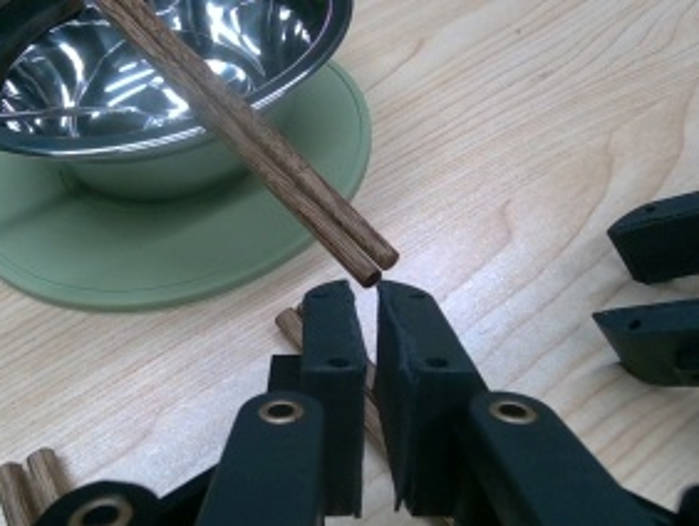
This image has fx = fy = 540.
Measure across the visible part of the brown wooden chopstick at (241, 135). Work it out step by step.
Real size ~ 1.0 cm
Edges: (230, 147), (260, 117)
Apparent size = sqrt((260 - 230)**2 + (147 - 117)**2) = 42 px
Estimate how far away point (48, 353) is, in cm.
16.6
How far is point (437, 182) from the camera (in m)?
0.195
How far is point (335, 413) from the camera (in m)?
0.072
